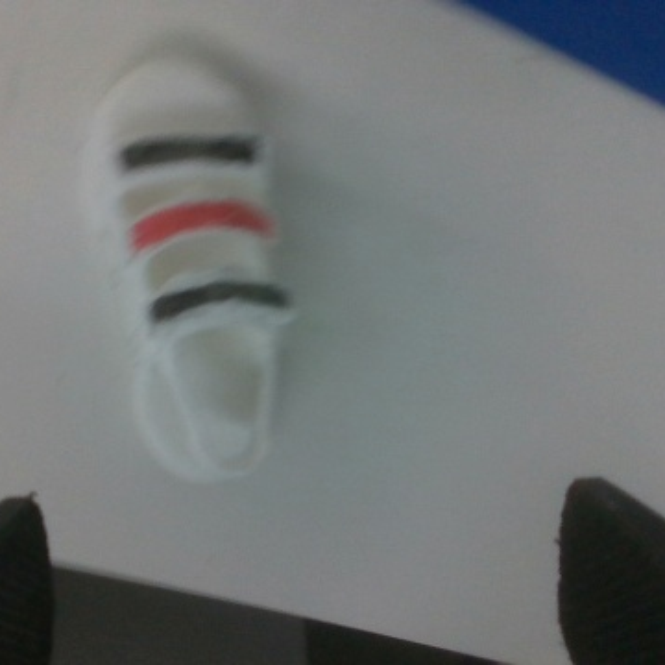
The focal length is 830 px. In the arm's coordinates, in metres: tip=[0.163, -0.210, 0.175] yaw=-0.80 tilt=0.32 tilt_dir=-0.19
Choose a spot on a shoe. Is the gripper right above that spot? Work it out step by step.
Shoe: at (194, 268)
Where the gripper would land: (187, 359)
Offset right in the image ~ 0.003 m
Offset up in the image ~ 0.025 m
Image right, in the arm's axes = (cos(yaw), sin(yaw)) = (cos(-0.80), sin(-0.80)) = (0.697, -0.717)
Image up, in the arm's axes = (-sin(yaw), cos(yaw)) = (0.717, 0.697)
Move = offset right * image right + offset up * image up = 0.003 * (0.697, -0.717) + 0.025 * (0.717, 0.697) = (0.020, 0.015) m
Goal = tip + move = (0.163, -0.210) + (0.020, 0.015) = (0.183, -0.195) m
Distance to move = sqrt(0.020**2 + 0.015**2) = 0.025 m
Lined up (within 0.02 m)? 0.025 >= 0.02, so no
